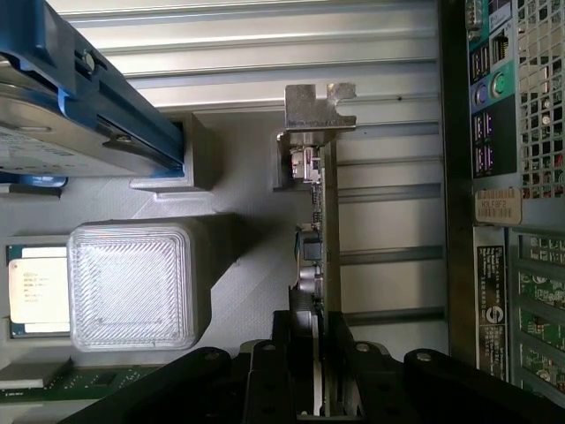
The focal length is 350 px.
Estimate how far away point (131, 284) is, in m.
0.07
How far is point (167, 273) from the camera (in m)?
0.07
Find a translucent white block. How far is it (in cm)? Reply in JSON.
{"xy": [137, 286], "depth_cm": 7.1}
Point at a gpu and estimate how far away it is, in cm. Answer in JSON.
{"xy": [328, 222], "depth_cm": 14.0}
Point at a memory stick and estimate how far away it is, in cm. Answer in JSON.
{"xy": [80, 381], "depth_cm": 19.8}
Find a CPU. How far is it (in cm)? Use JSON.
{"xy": [35, 292], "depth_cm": 19.4}
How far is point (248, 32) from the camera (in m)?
0.22
